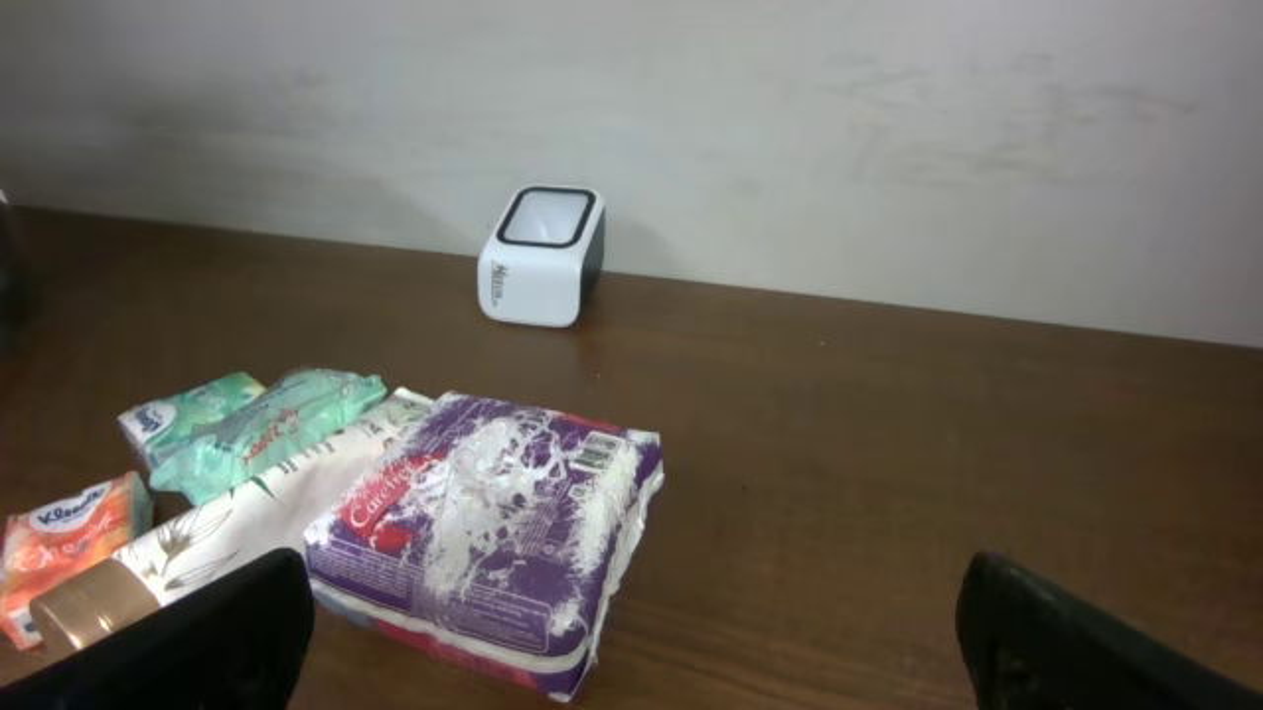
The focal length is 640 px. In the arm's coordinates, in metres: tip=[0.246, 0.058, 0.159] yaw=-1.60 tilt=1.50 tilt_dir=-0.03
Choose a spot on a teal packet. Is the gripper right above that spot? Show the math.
Teal packet: at (308, 405)
Spot straight below the gripper: below the image
Offset right in the image ≈ -0.182 m
Offset up in the image ≈ 0.234 m
Image right, in the arm's axes = (cos(yaw), sin(yaw)) = (cos(-1.60), sin(-1.60)) = (-0.029, -1.000)
Image up, in the arm's axes = (-sin(yaw), cos(yaw)) = (1.000, -0.029)
Move = offset right × image right + offset up × image up = -0.182 × (-0.029, -1.000) + 0.234 × (1.000, -0.029) = (0.239, 0.175) m
Target = tip + move = (0.246, 0.058) + (0.239, 0.175) = (0.485, 0.233) m
Length of the move = √(0.239² + 0.175²) = 0.296 m
Lined up (within 0.02 m)? 0.296 ≥ 0.02, so no
